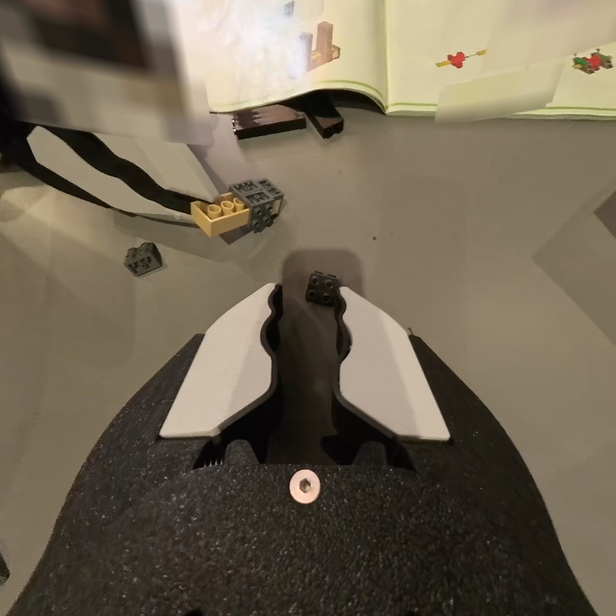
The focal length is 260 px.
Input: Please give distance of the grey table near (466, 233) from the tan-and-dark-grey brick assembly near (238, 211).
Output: 5.4 inches
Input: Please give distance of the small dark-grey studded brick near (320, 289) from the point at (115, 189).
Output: 4.7 inches
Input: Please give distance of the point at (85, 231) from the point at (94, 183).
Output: 1.8 inches
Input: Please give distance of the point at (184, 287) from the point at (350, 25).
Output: 8.6 inches
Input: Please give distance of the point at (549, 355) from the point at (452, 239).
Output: 3.2 inches
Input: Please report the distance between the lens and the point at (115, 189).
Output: 5.2 inches
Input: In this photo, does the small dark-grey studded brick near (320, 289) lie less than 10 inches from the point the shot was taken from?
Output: yes
